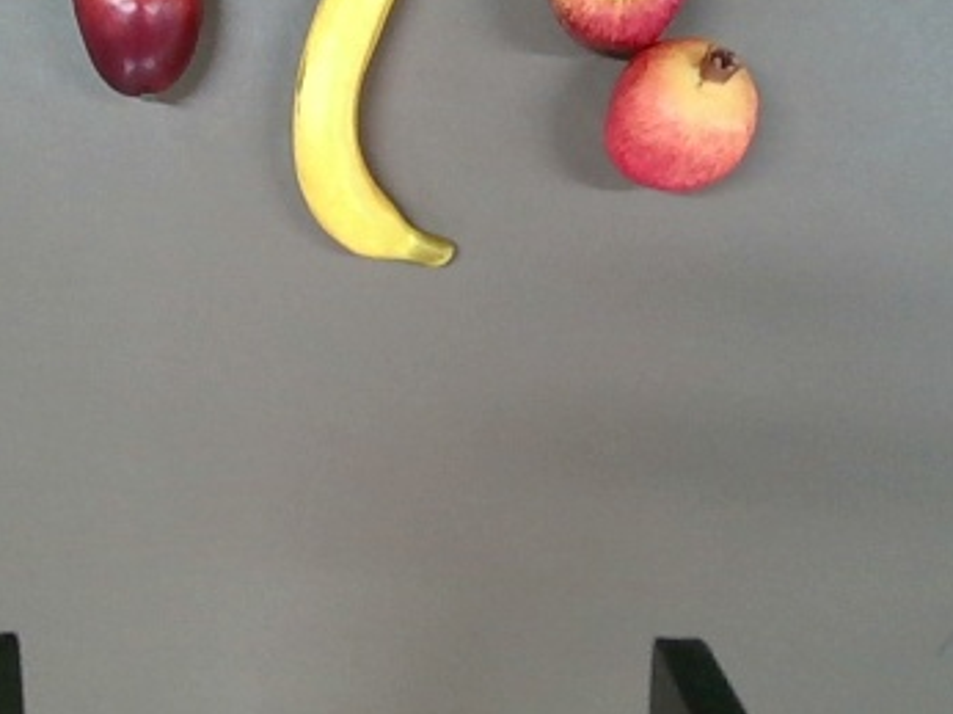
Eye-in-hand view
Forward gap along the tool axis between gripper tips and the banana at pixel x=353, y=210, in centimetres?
42.9
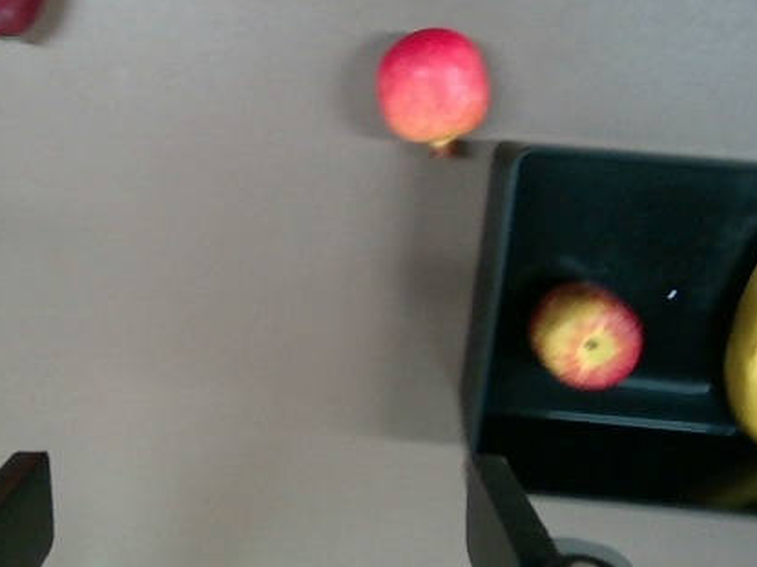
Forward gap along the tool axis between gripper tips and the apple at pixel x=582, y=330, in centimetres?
32.4
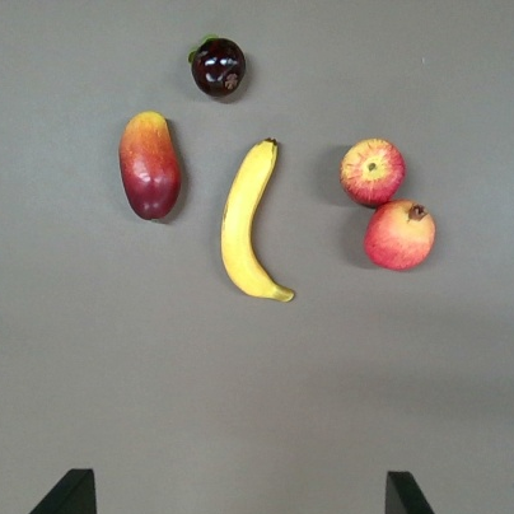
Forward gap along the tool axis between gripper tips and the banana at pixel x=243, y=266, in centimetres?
42.9
